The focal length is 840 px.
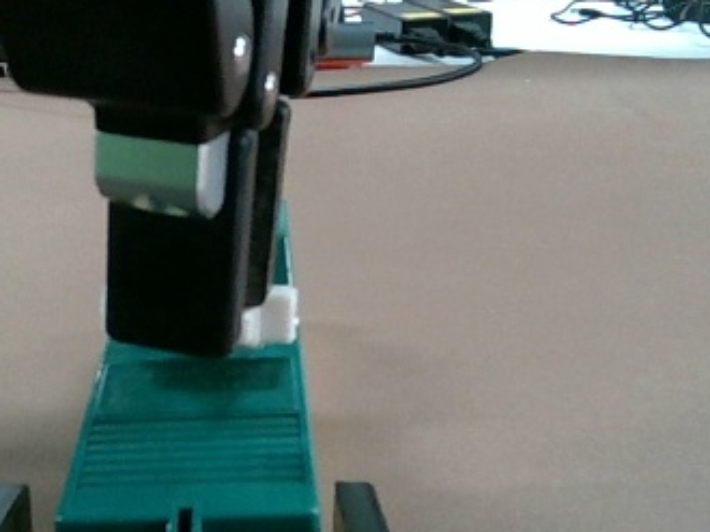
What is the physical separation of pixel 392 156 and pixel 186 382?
0.880ft

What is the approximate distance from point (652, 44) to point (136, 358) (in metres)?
0.67

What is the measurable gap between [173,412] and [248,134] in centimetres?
5.6

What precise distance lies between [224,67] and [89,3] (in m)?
0.02

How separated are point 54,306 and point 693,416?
0.19 metres

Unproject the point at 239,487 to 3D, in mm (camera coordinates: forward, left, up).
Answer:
(139, 19, -37)

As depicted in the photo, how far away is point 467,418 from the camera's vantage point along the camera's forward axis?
20.9 cm

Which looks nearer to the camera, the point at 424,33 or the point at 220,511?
the point at 220,511

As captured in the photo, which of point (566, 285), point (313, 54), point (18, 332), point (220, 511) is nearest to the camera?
point (220, 511)

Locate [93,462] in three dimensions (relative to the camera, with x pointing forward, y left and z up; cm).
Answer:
(14.3, 4.6, -3.5)

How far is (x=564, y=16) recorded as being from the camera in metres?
0.91

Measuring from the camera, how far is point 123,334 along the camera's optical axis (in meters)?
0.15

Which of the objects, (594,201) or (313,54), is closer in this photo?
(313,54)

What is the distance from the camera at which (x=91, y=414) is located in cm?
15.5

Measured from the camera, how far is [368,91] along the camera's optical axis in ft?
1.80

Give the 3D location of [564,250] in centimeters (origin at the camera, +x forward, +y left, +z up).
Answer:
(30.7, -7.3, 0.5)

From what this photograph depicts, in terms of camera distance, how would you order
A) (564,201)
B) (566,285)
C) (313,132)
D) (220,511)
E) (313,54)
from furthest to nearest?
(313,132)
(564,201)
(566,285)
(313,54)
(220,511)

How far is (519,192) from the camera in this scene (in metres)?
0.37

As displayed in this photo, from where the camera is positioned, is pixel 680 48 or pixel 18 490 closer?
pixel 18 490

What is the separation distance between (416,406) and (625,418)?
50 millimetres

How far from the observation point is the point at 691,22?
839 millimetres

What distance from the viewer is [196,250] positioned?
5.61 inches

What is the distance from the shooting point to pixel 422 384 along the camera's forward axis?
0.22 meters
